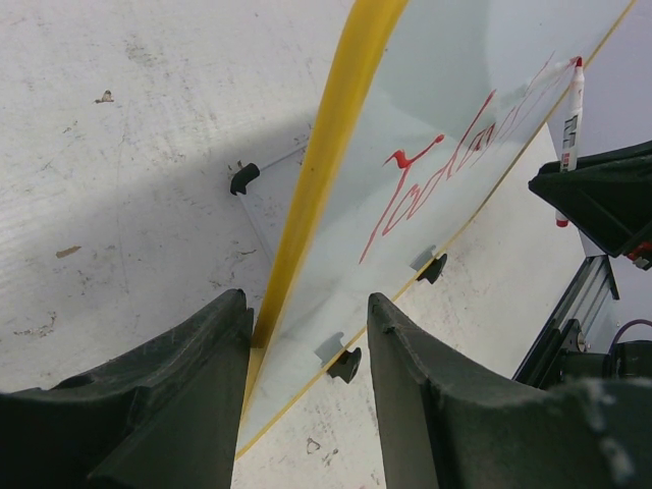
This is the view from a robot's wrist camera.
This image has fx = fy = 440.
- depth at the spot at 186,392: 8.1cm
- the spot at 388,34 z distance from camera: 7.9cm
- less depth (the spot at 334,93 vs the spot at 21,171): the spot at 334,93
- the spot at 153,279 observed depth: 26.3cm
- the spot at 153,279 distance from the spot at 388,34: 22.4cm
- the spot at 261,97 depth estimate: 33.4cm
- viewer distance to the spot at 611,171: 30.0cm
